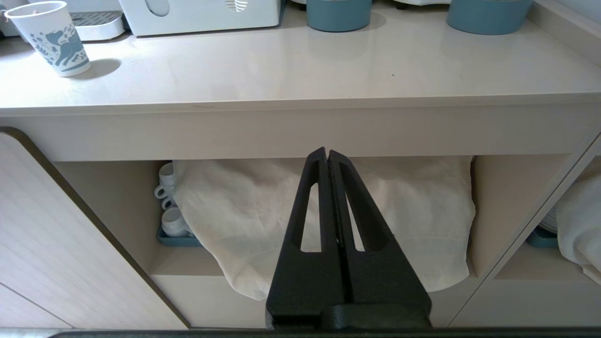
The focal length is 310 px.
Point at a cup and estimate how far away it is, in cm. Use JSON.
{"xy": [174, 224], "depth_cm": 77.3}
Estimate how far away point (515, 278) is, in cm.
70.2
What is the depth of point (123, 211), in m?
0.671
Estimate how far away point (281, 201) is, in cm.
69.0
